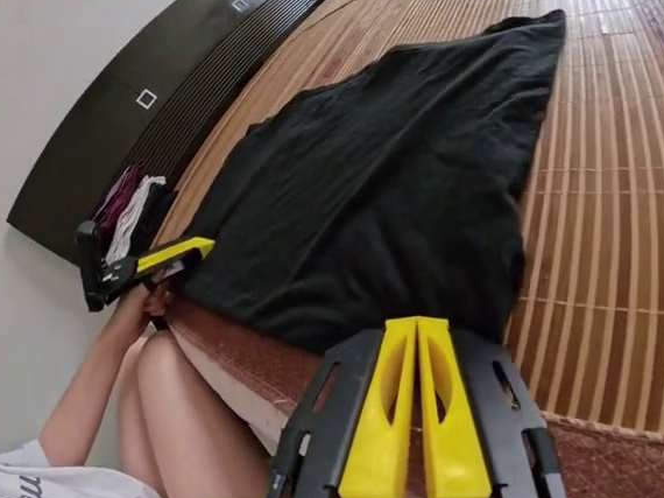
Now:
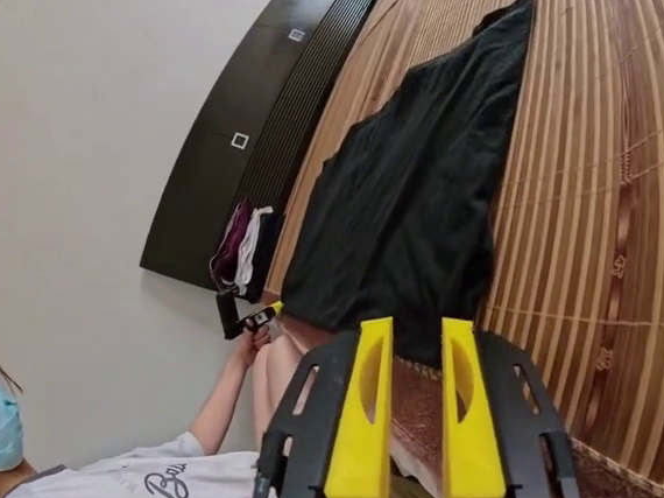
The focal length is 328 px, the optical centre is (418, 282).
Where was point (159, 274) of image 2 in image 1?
[24, 236]
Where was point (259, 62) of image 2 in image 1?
[194, 21]
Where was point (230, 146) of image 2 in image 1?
[134, 102]
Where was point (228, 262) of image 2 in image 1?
[105, 233]
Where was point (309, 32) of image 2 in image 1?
[253, 5]
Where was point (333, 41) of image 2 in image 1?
[273, 22]
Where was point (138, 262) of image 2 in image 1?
[5, 217]
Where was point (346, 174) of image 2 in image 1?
[283, 141]
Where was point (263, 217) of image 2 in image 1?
[154, 187]
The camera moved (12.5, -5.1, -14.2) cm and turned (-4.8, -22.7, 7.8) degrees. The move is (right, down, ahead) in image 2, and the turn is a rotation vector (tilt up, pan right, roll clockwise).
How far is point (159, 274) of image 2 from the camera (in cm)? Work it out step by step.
Same point in image 1: (24, 236)
Lens distortion: too large to triangulate
Depth ≈ 183.1 cm
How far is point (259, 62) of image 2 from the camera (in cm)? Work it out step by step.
Same point in image 1: (194, 21)
Lens distortion: too large to triangulate
Depth ≈ 200.7 cm
